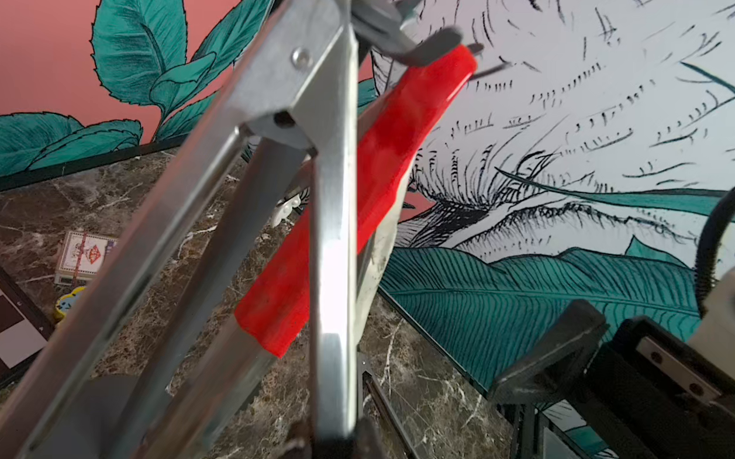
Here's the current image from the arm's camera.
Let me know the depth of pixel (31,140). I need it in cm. About 45.8 cm.
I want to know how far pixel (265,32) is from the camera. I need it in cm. 8.8 cm.
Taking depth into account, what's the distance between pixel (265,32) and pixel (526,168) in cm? Close to 59.8 cm.
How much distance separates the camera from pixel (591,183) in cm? That's 59.8 cm.
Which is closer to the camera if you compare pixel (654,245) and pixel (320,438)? Pixel (320,438) is closest.
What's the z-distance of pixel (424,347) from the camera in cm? The depth is 69.0 cm.
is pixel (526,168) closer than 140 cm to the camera Yes.
